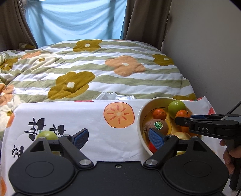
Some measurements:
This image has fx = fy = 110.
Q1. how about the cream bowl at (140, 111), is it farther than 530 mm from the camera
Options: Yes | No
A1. No

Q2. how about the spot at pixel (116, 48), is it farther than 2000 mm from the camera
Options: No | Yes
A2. No

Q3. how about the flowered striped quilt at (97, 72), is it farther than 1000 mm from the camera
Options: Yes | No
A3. No

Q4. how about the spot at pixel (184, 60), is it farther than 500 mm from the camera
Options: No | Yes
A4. Yes

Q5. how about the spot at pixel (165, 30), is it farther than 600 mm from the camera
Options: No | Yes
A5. Yes

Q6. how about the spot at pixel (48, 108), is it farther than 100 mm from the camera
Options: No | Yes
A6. Yes

